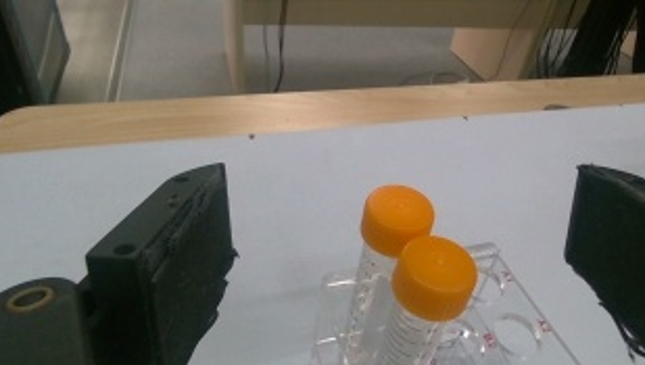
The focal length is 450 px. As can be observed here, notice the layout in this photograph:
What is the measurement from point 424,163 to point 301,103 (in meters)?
0.155

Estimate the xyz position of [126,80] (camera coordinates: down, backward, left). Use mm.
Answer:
(-398, -1811, 758)

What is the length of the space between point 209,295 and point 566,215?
0.310 metres

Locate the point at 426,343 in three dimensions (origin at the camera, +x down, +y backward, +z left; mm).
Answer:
(44, -122, -29)

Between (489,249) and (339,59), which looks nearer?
(489,249)

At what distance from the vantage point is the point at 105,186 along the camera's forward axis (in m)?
0.306

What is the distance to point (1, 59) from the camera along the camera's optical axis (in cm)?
116.5

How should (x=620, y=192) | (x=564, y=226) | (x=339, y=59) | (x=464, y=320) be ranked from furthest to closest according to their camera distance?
(x=339, y=59)
(x=564, y=226)
(x=464, y=320)
(x=620, y=192)

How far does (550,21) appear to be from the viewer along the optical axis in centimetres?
164.1

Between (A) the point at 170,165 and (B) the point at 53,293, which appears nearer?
(B) the point at 53,293

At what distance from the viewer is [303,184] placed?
325 millimetres

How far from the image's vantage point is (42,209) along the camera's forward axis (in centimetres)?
28.6

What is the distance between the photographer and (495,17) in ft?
5.248

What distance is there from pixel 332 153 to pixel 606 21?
53.35 inches

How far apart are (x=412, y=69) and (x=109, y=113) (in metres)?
1.843

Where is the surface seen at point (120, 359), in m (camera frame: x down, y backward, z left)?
(0.027, -0.070, 0.030)

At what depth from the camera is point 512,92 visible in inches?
20.29

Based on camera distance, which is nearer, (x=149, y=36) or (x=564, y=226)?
(x=564, y=226)

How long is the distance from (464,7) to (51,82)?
1393mm

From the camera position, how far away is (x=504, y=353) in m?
0.154

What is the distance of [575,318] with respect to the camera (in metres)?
0.251

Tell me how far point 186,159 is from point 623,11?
4.816 feet

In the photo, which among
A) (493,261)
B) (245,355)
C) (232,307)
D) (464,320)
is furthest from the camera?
(232,307)
